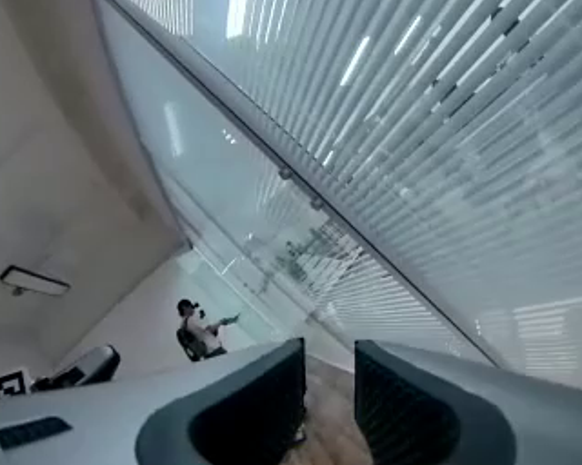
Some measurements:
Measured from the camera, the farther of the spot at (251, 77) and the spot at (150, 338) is the spot at (150, 338).
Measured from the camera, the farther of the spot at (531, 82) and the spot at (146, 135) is the spot at (146, 135).
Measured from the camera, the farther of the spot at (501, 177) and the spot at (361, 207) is the spot at (361, 207).
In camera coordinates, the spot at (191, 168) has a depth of 1.17m.
